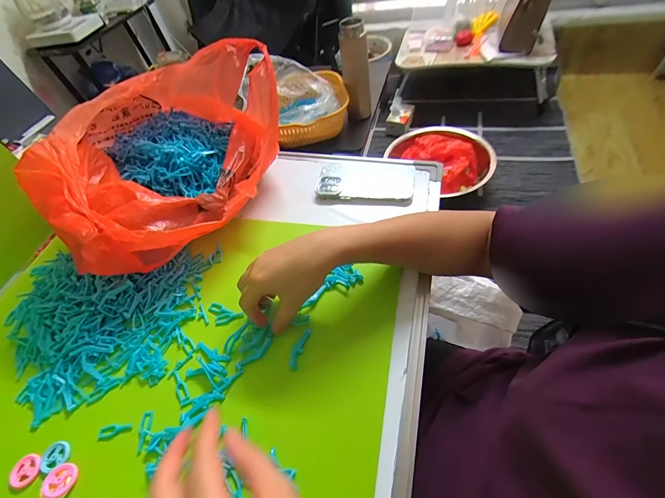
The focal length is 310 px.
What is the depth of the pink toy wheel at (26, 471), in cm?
33.1
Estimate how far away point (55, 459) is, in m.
0.332
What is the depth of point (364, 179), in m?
0.545
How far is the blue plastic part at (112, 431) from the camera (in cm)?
34.8
